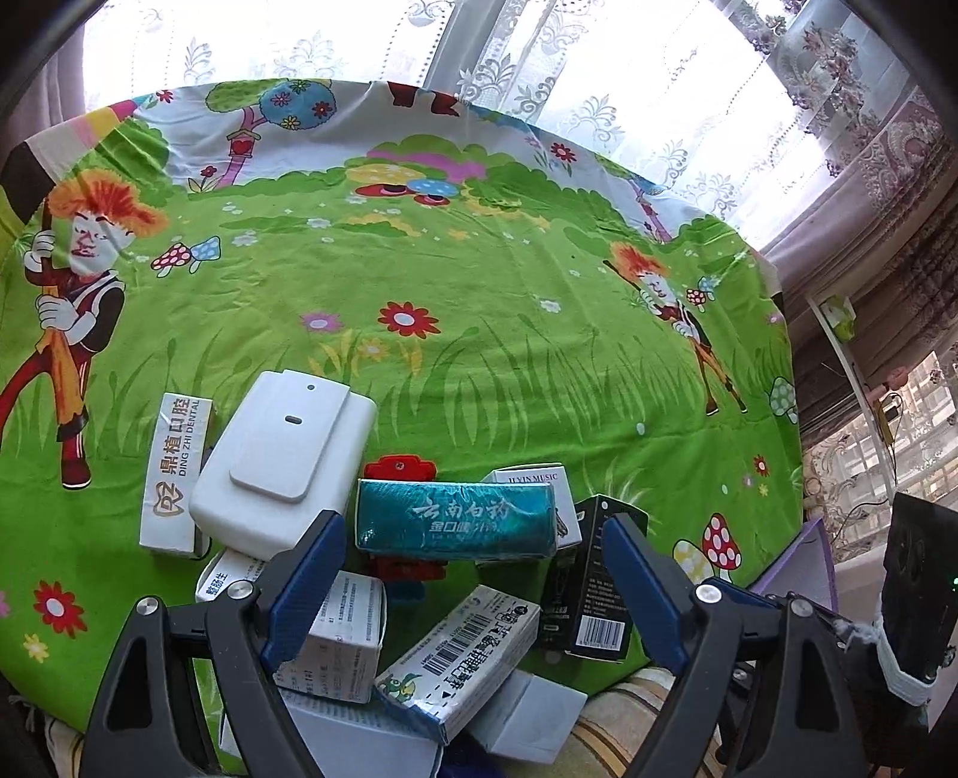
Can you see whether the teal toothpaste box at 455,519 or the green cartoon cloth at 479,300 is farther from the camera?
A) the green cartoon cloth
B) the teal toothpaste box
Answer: A)
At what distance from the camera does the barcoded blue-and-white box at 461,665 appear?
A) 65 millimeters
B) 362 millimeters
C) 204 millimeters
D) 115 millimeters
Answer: D)
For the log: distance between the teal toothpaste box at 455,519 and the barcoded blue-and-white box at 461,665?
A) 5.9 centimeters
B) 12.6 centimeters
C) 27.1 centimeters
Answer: A)
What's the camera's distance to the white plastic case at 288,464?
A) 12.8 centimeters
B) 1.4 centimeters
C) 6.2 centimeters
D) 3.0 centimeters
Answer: A)
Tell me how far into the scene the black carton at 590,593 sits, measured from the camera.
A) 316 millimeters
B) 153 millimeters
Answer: B)
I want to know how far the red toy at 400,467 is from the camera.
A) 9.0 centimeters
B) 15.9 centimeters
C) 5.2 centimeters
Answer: B)
